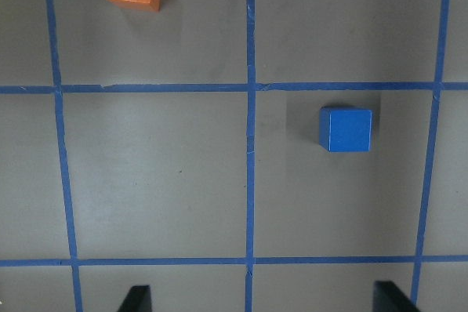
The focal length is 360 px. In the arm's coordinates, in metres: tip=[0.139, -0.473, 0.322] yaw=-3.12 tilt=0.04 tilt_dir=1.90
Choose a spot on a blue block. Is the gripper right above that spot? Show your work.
Blue block: at (345, 126)
Going straight down, the gripper lands at: (240, 170)
Gap right in the image ≈ 0.121 m
Gap up in the image ≈ 0.057 m
Image right, in the arm's axes = (cos(yaw), sin(yaw)) = (cos(-3.12), sin(-3.12)) = (-1.000, -0.022)
Image up, in the arm's axes = (-sin(yaw), cos(yaw)) = (0.022, -1.000)
Move = gap right × image right + gap up × image up = 0.121 × (-1.000, -0.022) + 0.057 × (0.022, -1.000) = (-0.120, -0.060) m
Goal = tip + move = (0.139, -0.473) + (-0.120, -0.060) = (0.019, -0.533) m
Length of the move = √((-0.120)² + (-0.060)²) = 0.134 m
Lined up (within 0.02 m)? 0.134 ≥ 0.02, so no
